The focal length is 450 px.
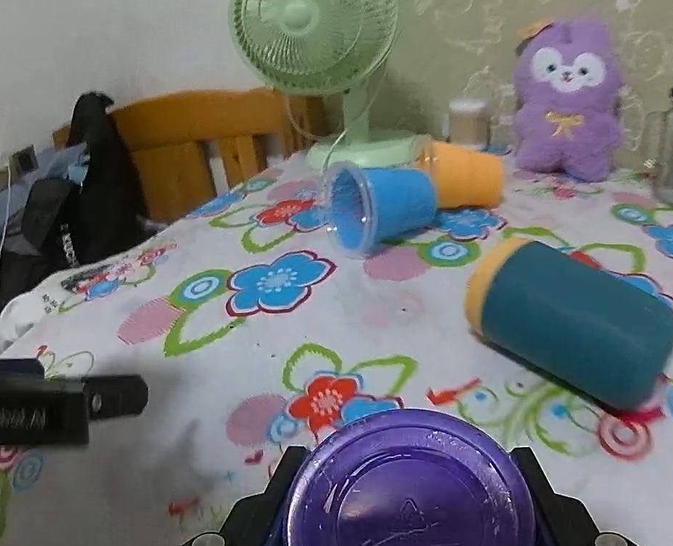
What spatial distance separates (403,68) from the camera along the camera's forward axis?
0.644 metres

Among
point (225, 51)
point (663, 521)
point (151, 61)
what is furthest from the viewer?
point (151, 61)

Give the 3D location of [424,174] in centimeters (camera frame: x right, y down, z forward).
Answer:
(7.4, -8.7, 37.5)

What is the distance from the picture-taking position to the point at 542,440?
0.181 m

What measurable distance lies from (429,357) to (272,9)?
45.2 cm

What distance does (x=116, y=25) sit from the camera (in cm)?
87.7

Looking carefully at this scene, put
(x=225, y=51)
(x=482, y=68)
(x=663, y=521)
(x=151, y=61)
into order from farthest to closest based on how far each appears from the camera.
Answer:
1. (x=151, y=61)
2. (x=225, y=51)
3. (x=482, y=68)
4. (x=663, y=521)

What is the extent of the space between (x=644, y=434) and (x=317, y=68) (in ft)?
1.642

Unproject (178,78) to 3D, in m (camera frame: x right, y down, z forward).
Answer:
(-0.351, -0.429, 0.862)

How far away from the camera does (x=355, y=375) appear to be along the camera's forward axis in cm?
24.3

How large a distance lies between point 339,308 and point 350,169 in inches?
4.28

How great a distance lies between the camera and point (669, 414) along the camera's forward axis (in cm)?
17.5

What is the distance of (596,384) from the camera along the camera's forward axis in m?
0.181

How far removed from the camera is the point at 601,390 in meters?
0.181

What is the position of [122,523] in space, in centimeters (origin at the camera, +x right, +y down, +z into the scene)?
(-11.1, 11.5, 17.5)

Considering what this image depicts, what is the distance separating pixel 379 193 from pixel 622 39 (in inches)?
17.57

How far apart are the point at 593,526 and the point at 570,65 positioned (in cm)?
54.6

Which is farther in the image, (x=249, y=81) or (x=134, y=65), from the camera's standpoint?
(x=134, y=65)

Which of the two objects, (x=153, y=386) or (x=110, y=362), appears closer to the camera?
(x=153, y=386)

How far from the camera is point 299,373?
0.252 m

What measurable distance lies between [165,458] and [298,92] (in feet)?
1.539

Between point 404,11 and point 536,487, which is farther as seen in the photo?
point 404,11

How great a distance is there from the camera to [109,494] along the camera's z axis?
19.1 centimetres
